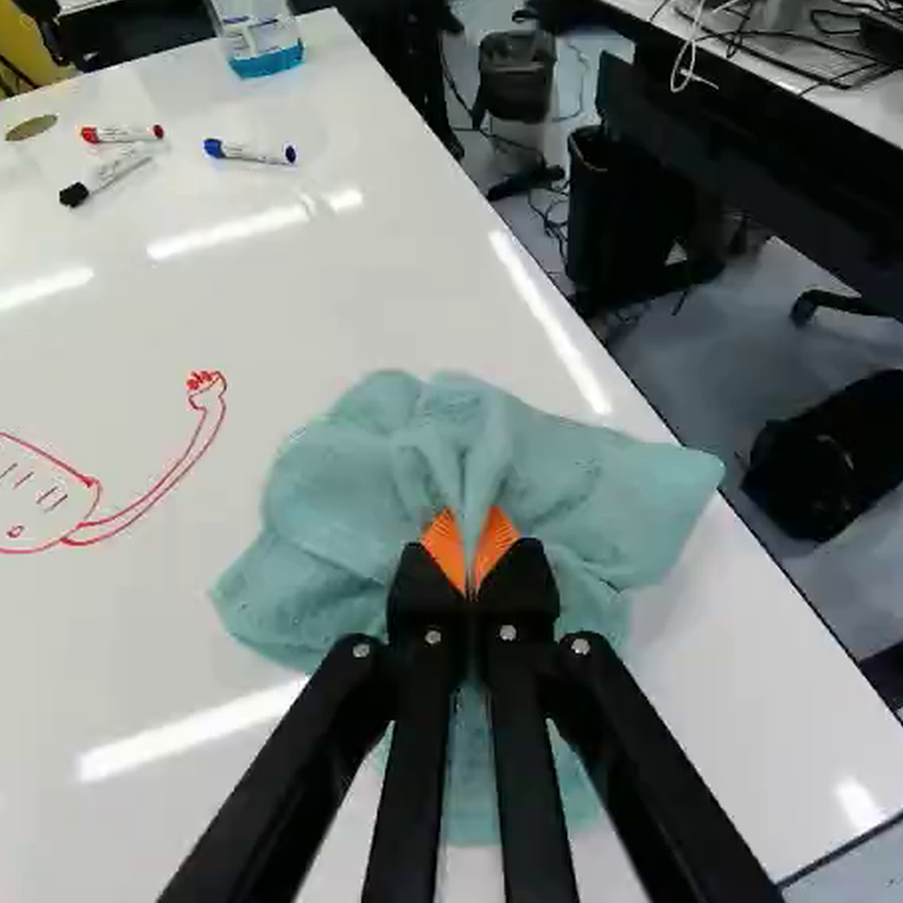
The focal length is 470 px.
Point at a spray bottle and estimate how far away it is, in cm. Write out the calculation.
Location: (249, 18)
Endpoints: (217, 25), (285, 3)
Span in the image = √((285 - 217)² + (25 - 3)²) = 71 px
Physical span ≈ 9.6 cm
Depth = focal length × physical span / span in the image = 470 × 9.6 / 71 = 63.5 cm
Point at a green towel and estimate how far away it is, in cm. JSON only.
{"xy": [348, 489], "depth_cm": 20.4}
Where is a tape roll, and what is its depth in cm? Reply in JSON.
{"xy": [30, 128], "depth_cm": 65.1}
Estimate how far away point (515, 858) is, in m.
0.080
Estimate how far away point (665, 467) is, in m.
0.222
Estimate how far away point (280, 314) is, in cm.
37.8
